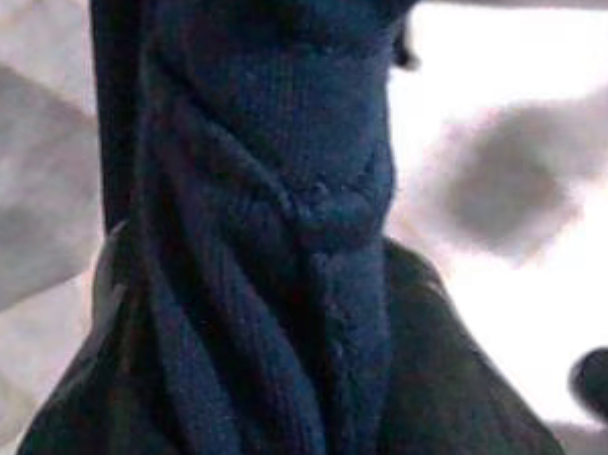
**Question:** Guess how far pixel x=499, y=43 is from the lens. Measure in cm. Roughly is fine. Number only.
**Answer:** 95

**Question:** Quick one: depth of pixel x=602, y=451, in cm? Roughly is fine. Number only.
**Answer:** 76

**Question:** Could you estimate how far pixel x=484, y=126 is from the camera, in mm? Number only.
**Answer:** 908

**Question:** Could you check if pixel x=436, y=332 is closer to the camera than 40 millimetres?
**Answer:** no

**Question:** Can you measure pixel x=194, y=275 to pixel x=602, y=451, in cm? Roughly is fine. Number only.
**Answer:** 77

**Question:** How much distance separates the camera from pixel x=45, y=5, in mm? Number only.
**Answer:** 1003

